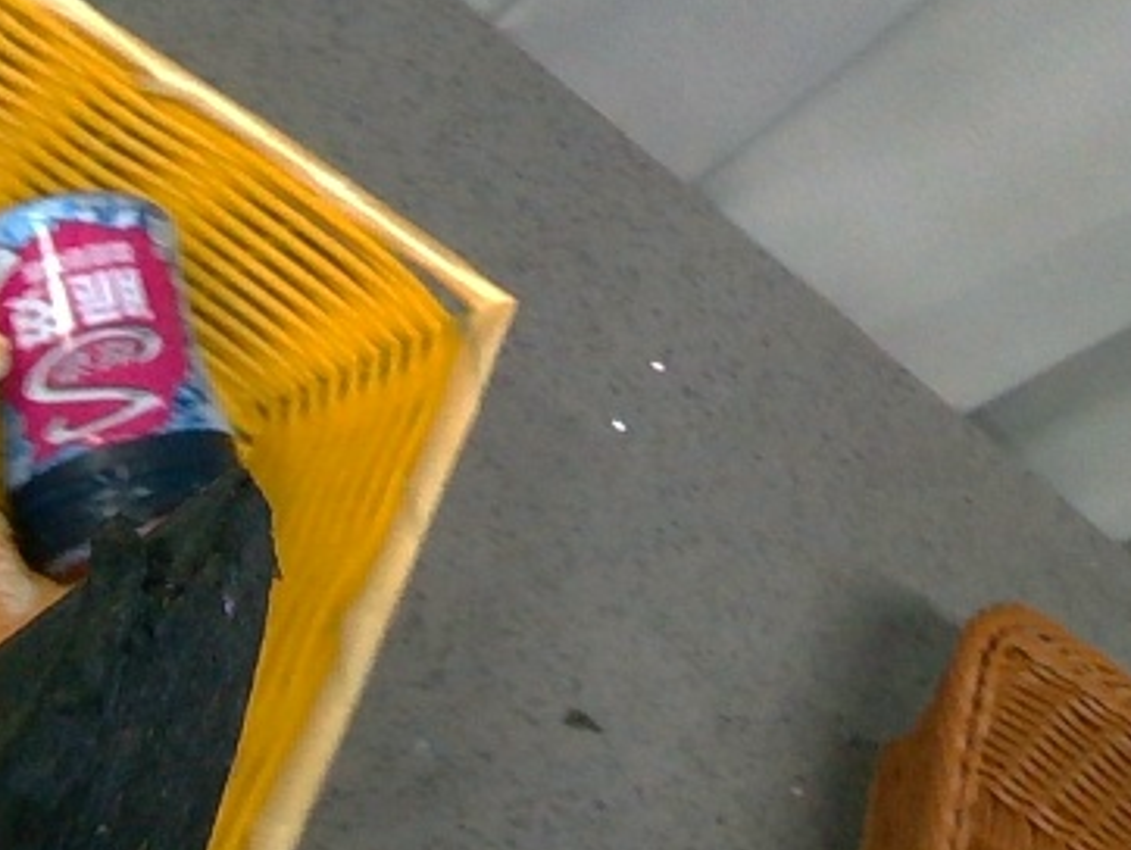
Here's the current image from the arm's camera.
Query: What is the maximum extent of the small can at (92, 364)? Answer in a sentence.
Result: Judging from the image, the small can at (92, 364) is about 0.073 meters long.
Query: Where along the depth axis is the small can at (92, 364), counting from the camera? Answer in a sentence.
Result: From the lens, the small can at (92, 364) is about 0.265 meters away.
